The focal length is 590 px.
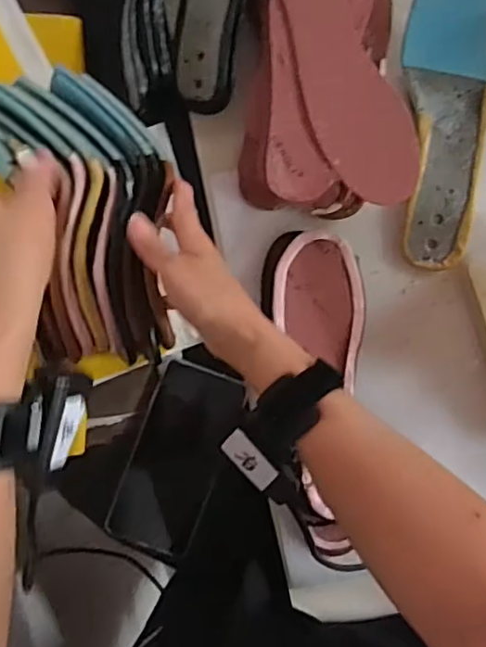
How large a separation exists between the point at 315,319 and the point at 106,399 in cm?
19.5

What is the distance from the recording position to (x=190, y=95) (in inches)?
19.27

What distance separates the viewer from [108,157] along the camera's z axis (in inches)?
17.51

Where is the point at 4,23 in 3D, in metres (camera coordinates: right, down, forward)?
(-0.203, -0.258, 0.503)

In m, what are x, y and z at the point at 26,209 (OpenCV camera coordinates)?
(-0.116, -0.063, 0.327)

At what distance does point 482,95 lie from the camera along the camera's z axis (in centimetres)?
49.0

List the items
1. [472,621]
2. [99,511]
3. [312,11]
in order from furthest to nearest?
1. [99,511]
2. [312,11]
3. [472,621]

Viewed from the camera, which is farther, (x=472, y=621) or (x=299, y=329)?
(x=299, y=329)

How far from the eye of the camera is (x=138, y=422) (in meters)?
0.54

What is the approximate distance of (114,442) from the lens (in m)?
0.55

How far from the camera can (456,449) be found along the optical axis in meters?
0.52

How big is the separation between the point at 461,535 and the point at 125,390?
314mm

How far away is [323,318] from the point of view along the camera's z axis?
492 mm

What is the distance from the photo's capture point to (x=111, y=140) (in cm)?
44.0

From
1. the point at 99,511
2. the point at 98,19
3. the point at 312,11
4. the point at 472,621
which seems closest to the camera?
the point at 472,621

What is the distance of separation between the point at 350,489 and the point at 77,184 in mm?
294

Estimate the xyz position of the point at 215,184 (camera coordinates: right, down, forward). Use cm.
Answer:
(-2.3, -12.3, 51.3)

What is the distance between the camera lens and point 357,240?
19.84 inches

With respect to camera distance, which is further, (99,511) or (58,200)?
(99,511)

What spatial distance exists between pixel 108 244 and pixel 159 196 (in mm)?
55

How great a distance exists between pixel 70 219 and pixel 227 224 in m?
0.13

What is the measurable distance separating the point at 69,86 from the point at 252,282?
8.24 inches
